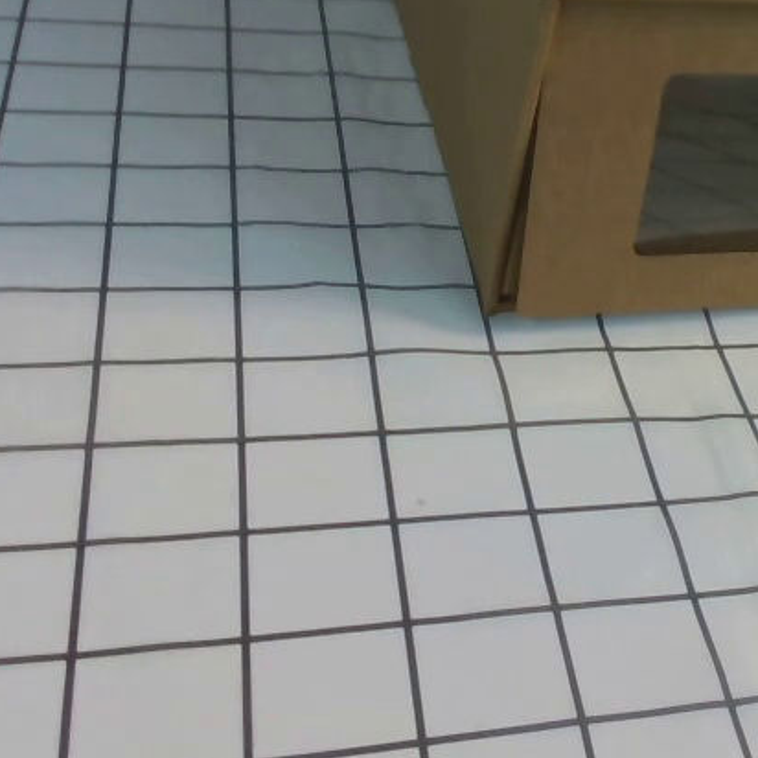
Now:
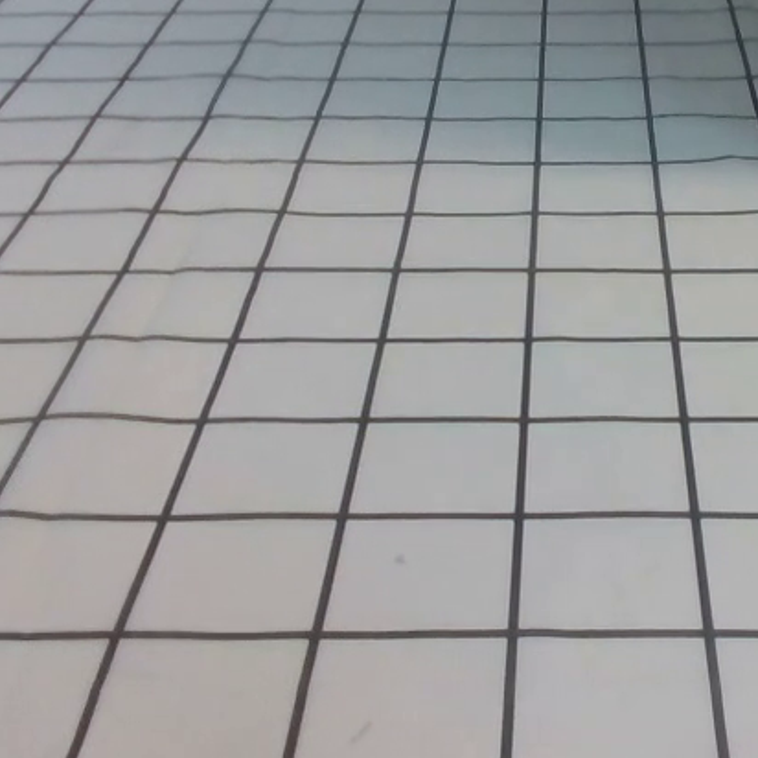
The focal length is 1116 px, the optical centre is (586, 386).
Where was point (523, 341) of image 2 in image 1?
[75, 548]
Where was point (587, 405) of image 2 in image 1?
[145, 628]
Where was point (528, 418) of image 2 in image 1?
[78, 652]
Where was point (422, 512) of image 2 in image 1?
out of view
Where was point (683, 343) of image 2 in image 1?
[253, 536]
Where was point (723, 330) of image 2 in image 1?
[296, 516]
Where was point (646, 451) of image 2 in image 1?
[204, 685]
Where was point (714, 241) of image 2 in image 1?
[295, 398]
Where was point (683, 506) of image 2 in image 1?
[238, 753]
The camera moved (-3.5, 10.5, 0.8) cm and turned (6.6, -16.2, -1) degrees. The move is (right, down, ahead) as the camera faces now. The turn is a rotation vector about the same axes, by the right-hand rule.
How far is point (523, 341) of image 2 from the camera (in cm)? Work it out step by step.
Same point in image 1: (75, 548)
Lens distortion: small
Without the rotation = (75, 548) rotated by (-6.6, 16.2, 1) degrees = (411, 658)
Disparity in y = 658 - 341 = 317 px
Pixels from centre = 658 - 386 = 272 px
Depth = (focal length × move down - pixels from centre × move ahead) / disparity = (1116 × 10.5 - 272 × 0.8) / 317 = (11718 - 217.6) / 317 = 11500.4 / 317 = 36.3 cm
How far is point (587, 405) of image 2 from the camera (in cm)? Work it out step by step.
Same point in image 1: (145, 628)
Lens distortion: small
Without the rotation = (145, 628) rotated by (-6.6, 16.2, 1) degrees = (469, 741)
Disparity in y = 741 - 405 = 336 px
Pixels from centre = 741 - 386 = 355 px
Depth = (focal length × move down - pixels from centre × move ahead) / disparity = (1116 × 10.5 - 355 × 0.8) / 336 = (11718 - 284) / 336 = 11434 / 336 = 34.0 cm
